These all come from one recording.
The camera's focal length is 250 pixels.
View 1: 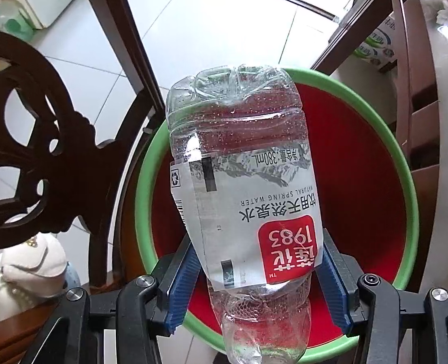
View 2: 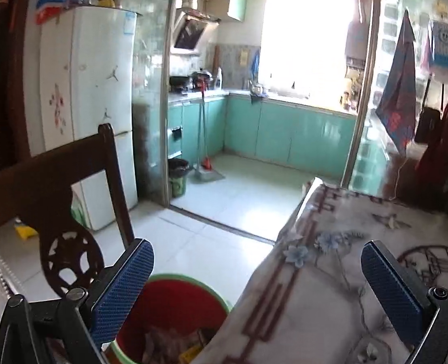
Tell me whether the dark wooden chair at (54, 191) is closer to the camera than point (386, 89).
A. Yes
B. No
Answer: A
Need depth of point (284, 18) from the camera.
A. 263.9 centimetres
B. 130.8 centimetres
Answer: A
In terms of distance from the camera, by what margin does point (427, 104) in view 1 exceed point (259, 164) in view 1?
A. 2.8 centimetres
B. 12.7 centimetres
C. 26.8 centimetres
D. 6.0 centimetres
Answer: B
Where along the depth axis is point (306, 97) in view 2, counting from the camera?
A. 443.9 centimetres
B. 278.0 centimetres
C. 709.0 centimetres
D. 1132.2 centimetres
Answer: B
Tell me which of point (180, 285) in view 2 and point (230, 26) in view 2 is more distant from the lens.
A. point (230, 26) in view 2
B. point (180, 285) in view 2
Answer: A
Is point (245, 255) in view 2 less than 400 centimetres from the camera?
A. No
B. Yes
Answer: B
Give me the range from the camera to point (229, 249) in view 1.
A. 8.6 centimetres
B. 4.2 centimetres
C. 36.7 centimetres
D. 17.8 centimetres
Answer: A
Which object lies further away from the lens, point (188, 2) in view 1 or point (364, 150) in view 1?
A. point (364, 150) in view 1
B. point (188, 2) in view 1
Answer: B
